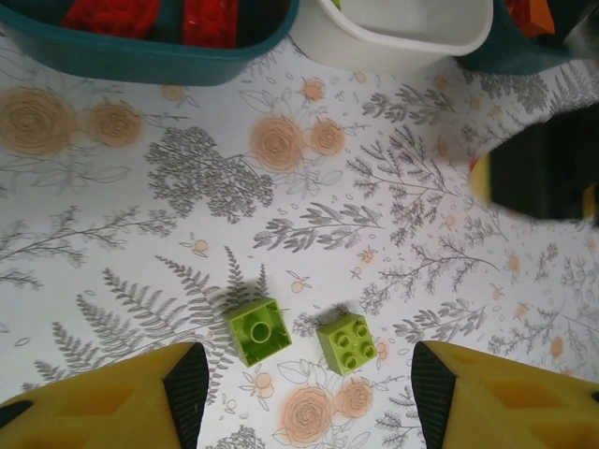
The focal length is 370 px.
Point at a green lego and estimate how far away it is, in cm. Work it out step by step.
Position in the image: (346, 339)
Endpoints: (337, 319), (356, 367)
Span in pixels = sqrt((356 - 337)^2 + (367 - 319)^2) = 52 px
Real span ≈ 3.4 cm
Depth = focal length * real span / span in pixels = 370 * 3.4 / 52 = 24.2 cm
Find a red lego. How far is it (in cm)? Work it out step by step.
Position in the image: (115, 18)
Endpoints: (64, 19), (156, 19)
Span in pixels = 156 - 64 = 92 px
Real span ≈ 4.9 cm
Depth = focal length * real span / span in pixels = 370 * 4.9 / 92 = 19.7 cm
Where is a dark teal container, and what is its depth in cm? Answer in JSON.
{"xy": [156, 60], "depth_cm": 18.6}
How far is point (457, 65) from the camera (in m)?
0.351
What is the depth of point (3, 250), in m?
0.192
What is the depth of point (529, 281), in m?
0.369
